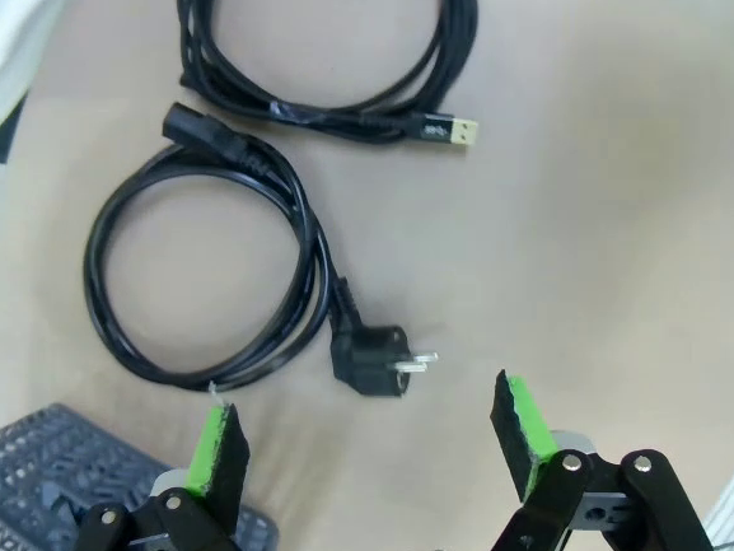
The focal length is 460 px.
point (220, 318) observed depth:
26 cm
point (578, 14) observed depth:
22 cm
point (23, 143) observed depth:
26 cm
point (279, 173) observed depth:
23 cm
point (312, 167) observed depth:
24 cm
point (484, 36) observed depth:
23 cm
